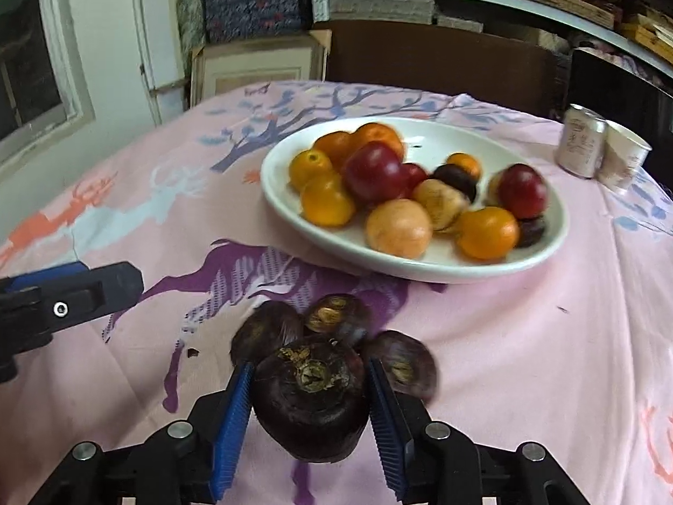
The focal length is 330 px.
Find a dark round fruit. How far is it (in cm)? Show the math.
Position in the image: (309, 399)
Edges: (254, 409), (366, 392)
Span in pixels = √((366 − 254)² + (409 − 392)²) = 113 px
Actual span ≈ 3.9 cm
Depth = focal length × actual span / span in pixels = 330 × 3.9 / 113 = 11.4 cm
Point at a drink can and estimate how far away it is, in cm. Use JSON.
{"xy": [579, 151], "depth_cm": 29.4}
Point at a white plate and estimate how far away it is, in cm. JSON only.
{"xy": [432, 141], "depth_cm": 32.8}
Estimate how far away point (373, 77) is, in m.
1.016
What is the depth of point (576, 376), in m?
0.142
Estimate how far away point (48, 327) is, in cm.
8.4
